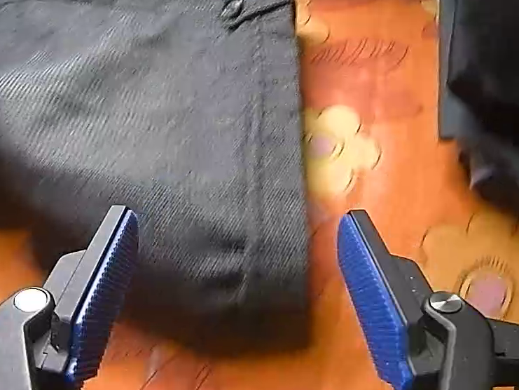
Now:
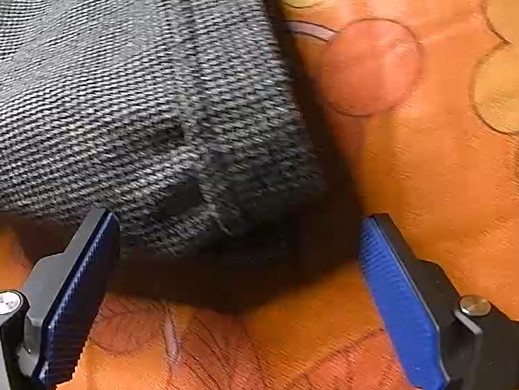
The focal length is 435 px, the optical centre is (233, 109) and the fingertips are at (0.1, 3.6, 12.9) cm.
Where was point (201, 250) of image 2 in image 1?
[213, 315]
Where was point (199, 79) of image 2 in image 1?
[259, 223]
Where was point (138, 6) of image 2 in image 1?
[220, 142]
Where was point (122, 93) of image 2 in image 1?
[208, 205]
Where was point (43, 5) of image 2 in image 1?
[134, 89]
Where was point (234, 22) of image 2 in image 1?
[286, 193]
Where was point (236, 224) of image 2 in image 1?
[247, 308]
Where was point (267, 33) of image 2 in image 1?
[306, 209]
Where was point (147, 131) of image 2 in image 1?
[220, 234]
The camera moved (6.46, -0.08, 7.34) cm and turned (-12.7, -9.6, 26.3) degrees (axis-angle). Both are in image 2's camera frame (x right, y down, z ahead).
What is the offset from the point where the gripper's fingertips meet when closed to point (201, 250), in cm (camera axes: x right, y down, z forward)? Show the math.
In image 1: (213, 315)
Lens distortion: noticeable, but triangulation still works here
Corrected for the turn = (213, 315) rotated by (12.7, 9.6, -26.3) degrees = (351, 185)
Disparity in x = 351 - 201 = 150 px
Pixels from centre = 351 - 233 = 118 px
Depth = (focal length * move right - pixels from centre * move ahead) / disparity = (435 * 6.46 - 118 * 7.34) / 150 = (2810.1 - 866.12) / 150 = 1943.98 / 150 = 13.0 cm
Right of the camera = (x - centre x) * depth / focal length = (201 - 233) * 13.0 / 435 = -1.0 cm
Down from the camera = (y - centre y) * depth / focal length = (250 - 109) * 13.0 / 435 = 4.2 cm
From the fingertips = (right, down, depth) - fingertips = (-1.0, 4.2, 13.0) - (0.1, 3.6, 12.9) = (-1.1, 0.6, 0.1) cm
If I closed now, would that point be between the fingertips? yes
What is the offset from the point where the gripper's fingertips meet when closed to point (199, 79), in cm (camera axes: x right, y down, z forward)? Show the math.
In image 1: (259, 223)
Lens distortion: small
Corrected for the turn = (259, 223) rotated by (12.7, 9.6, -26.3) degrees = (356, 89)
Disparity in x = 356 - 199 = 157 px
Pixels from centre = 356 - 233 = 123 px
Depth = (focal length * move right - pixels from centre * move ahead) / disparity = (435 * 6.46 - 123 * 7.34) / 157 = (2810.1 - 902.82) / 157 = 1907.28 / 157 = 12.1 cm
Right of the camera = (x - centre x) * depth / focal length = (199 - 233) * 12.1 / 435 = -0.9 cm
Down from the camera = (y - centre y) * depth / focal length = (79 - 109) * 12.1 / 435 = -0.8 cm
From the fingertips = (right, down, depth) - fingertips = (-0.9, -0.8, 12.1) - (0.1, 3.6, 12.9) = (-1.0, -4.4, -0.8) cm
If I closed now, would that point be between the fingertips? no
